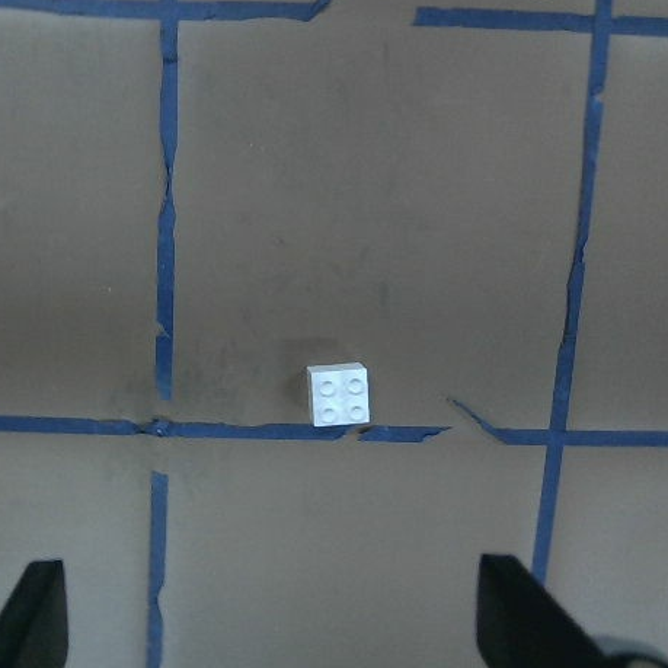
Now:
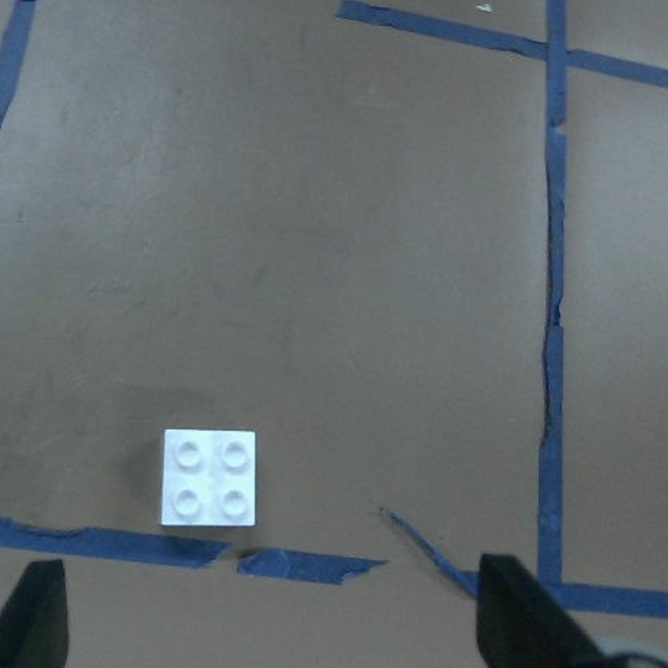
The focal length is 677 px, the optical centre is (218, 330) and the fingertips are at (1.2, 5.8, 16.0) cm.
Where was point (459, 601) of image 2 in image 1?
[495, 446]
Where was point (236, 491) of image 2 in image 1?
[357, 405]
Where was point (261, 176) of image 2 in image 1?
[359, 178]
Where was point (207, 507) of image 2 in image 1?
[341, 415]
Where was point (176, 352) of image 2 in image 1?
[310, 314]
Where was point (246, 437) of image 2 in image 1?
[362, 373]
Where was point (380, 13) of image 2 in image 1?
[449, 15]
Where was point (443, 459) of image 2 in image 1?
[490, 362]
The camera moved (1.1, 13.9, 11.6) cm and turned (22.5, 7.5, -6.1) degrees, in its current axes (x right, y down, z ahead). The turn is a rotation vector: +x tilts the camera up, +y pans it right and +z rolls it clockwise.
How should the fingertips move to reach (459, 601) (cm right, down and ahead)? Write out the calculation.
Match in image 1: (495, 446)
Lens distortion: small
Corrected for the turn = (495, 446) rotated by (-22.5, -7.5, 6.1) degrees = (402, 773)
Shift in y = 773 − 601 = 172 px
Pixels from centre = 773 − 330 = 443 px
Depth = (focal length × move down − pixels from centre × move ahead) ÷ shift = (677 × 13.9 − 443 × 11.6) ÷ 172 = (9410.3 − 5138.8) ÷ 172 = 4271.5 ÷ 172 = 24.8 cm
Right of the camera = (x − centre x) × depth ÷ focal length = (459 − 218) × 24.8 ÷ 677 = 8.8 cm
Down from the camera = (y − centre y) × depth ÷ focal length = (601 − 330) × 24.8 ÷ 677 = 9.9 cm
From the fingertips = (right, down, depth) − fingertips = (8.8, 9.9, 24.8) − (1.2, 5.8, 16.0) = (7.6, 4.1, 8.8) cm
Would closing now pinch that exact spot? no
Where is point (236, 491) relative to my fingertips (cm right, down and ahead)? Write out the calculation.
Match in image 1: (357, 405)
Lens distortion: small
Corrected for the turn = (357, 405) rotated by (-22.5, -7.5, 6.1) degrees = (253, 710)
Shift in y = 710 − 491 = 219 px
Pixels from centre = 710 − 330 = 380 px
Depth = (focal length × move down − pixels from centre × move ahead) ÷ shift = (677 × 13.9 − 380 × 11.6) ÷ 219 = (9410.3 − 4408) ÷ 219 = 5002.3 ÷ 219 = 22.8 cm
Right of the camera = (x − centre x) × depth ÷ focal length = (236 − 218) × 22.8 ÷ 677 = 0.6 cm
Down from the camera = (y − centre y) × depth ÷ focal length = (491 − 330) × 22.8 ÷ 677 = 5.4 cm
From the fingertips = (right, down, depth) − fingertips = (0.6, 5.4, 22.8) − (1.2, 5.8, 16.0) = (-0.6, -0.4, 6.8) cm
Would closing now pinch that exact spot? no
